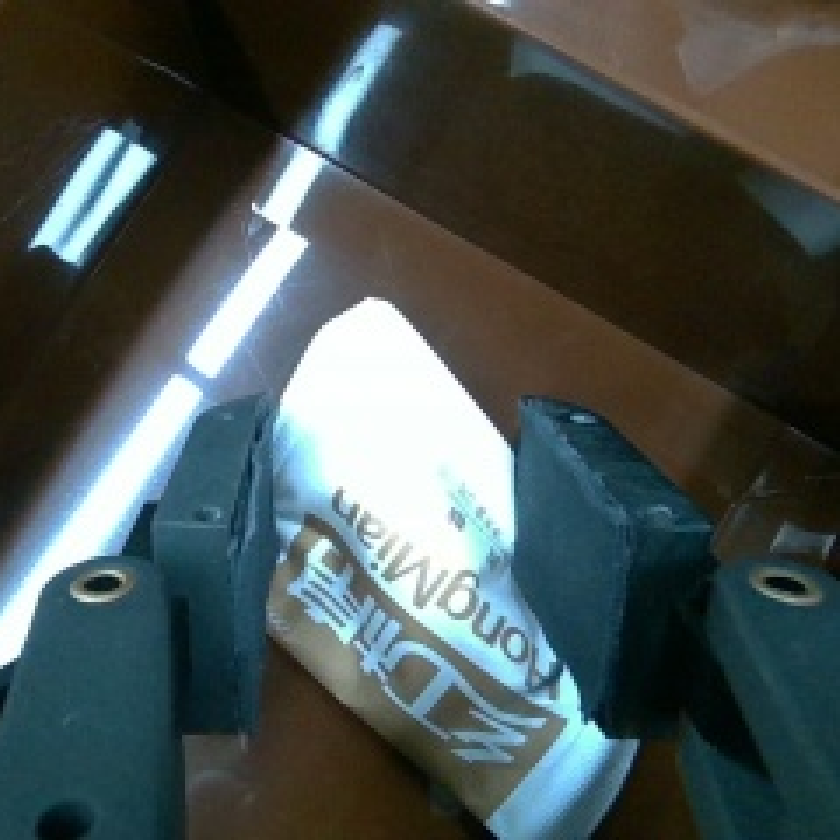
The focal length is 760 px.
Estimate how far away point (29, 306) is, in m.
0.109
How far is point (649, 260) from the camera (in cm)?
9.4
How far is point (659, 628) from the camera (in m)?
0.071
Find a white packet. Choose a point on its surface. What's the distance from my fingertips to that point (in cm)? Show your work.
Where the fingertips would meet: at (394, 470), depth ~ 11.4 cm
White packet: at (397, 614), depth ~ 9.3 cm
Ahead = object depth - fingertip depth = 9.3 - 11.4 = -2.1 cm
Right of the fingertips ~ -0.1 cm
Down from the fingertips ~ 1.6 cm
Distance = sqrt(ahead**2 + right**2 + down**2) = sqrt((-2.1)**2 + (-0.1)**2 + 1.6**2) = 2.6 cm
